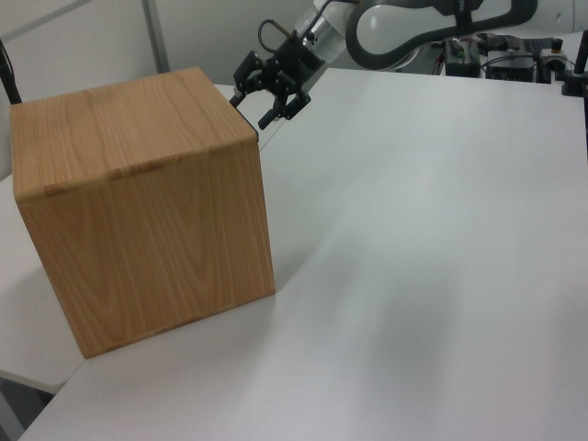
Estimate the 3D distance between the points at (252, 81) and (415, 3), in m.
0.312
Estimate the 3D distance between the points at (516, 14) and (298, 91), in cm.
38.0
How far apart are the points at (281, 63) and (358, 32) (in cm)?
18.0
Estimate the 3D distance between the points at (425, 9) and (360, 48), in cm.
10.1
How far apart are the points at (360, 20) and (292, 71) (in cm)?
17.5
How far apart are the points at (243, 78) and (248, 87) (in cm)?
2.1
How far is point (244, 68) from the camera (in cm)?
94.2
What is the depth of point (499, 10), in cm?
75.7
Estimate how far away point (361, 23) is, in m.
0.790
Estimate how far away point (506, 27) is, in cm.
77.2
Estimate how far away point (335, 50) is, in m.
0.917
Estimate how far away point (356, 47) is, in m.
0.804
